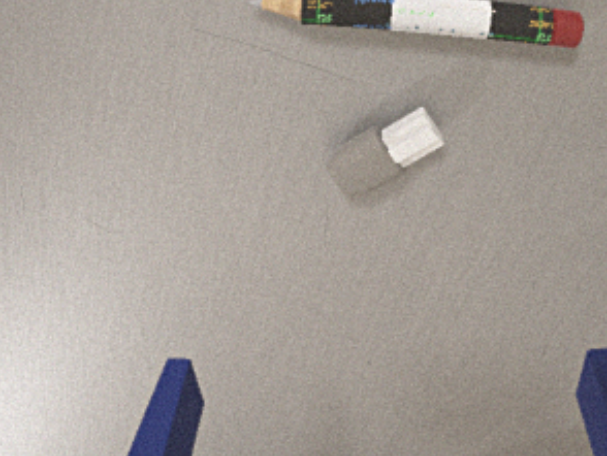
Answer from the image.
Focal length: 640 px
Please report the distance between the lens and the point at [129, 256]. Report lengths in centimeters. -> 23.9
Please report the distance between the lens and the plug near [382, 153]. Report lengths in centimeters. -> 18.9
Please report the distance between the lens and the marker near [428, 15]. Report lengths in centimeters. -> 16.4
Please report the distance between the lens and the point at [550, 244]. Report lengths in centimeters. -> 21.5
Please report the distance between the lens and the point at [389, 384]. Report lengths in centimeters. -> 26.3
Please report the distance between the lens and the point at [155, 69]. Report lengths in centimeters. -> 19.4
